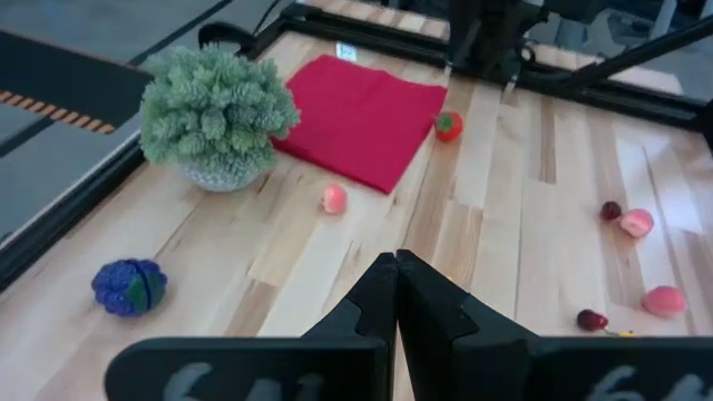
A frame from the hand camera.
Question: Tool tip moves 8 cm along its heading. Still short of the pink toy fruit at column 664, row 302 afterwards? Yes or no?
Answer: yes

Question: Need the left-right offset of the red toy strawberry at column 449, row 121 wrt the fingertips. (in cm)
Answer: right: 11.0 cm

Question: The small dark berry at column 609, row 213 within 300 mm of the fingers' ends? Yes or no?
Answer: no

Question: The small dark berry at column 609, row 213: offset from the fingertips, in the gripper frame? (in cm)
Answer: right: 28.9 cm, then down: 10.2 cm, then forward: 30.5 cm

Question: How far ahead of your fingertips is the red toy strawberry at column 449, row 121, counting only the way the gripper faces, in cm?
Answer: 40.4 cm

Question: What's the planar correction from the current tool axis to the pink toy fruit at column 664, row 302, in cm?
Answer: right: 28.8 cm, then down: 15.5 cm

